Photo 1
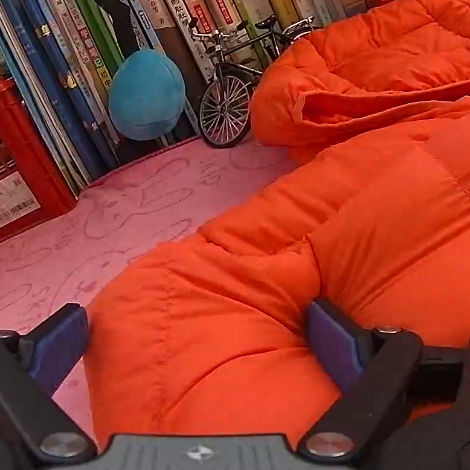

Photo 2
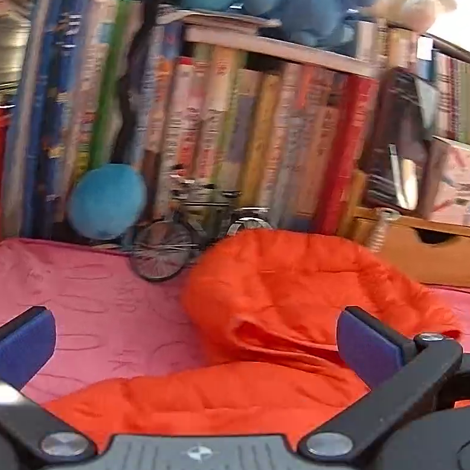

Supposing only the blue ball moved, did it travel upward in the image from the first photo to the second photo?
No
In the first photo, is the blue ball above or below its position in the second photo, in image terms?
Above
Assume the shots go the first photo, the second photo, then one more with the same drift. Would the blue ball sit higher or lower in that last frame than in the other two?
Lower
